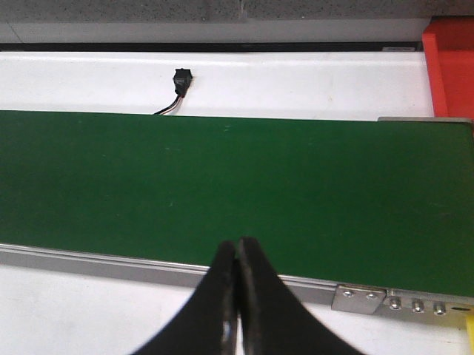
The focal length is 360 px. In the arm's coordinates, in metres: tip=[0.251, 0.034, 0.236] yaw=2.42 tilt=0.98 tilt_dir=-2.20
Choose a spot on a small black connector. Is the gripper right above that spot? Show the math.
Small black connector: pixel (181, 78)
Going straight down, the gripper lands at: (276, 351)
Error right in the picture ≈ -0.102 m
Error up in the picture ≈ 0.331 m
Picture right, in the arm's axes = (cos(yaw), sin(yaw)) = (cos(2.42), sin(2.42)) = (-0.751, 0.661)
Picture up, in the arm's axes = (-sin(yaw), cos(yaw)) = (-0.661, -0.751)
Move = error right × picture right + error up × picture up = -0.102 × (-0.751, 0.661) + 0.331 × (-0.661, -0.751) = (-0.142, -0.316) m
Goal = tip + move = (0.251, 0.034) + (-0.142, -0.316) = (0.109, -0.282) m
Length of the move = √((-0.142)² + (-0.316)²) = 0.346 m
Lined up (within 0.02 m)? 0.346 ≥ 0.02, so no
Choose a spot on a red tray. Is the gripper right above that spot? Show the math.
Red tray: pixel (452, 66)
Going straight down, the gripper lands at: (276, 351)
Error right in the picture ≈ 0.226 m
Error up in the picture ≈ 0.309 m
Picture right, in the arm's axes = (cos(yaw), sin(yaw)) = (cos(2.42), sin(2.42)) = (-0.751, 0.661)
Picture up, in the arm's axes = (-sin(yaw), cos(yaw)) = (-0.661, -0.751)
Move = error right × picture right + error up × picture up = 0.226 × (-0.751, 0.661) + 0.309 × (-0.661, -0.751) = (-0.374, -0.083) m
Goal = tip + move = (0.251, 0.034) + (-0.374, -0.083) = (-0.123, -0.049) m
Length of the move = √((-0.374)² + (-0.083)²) = 0.383 m
Lined up (within 0.02 m)? 0.383 ≥ 0.02, so no
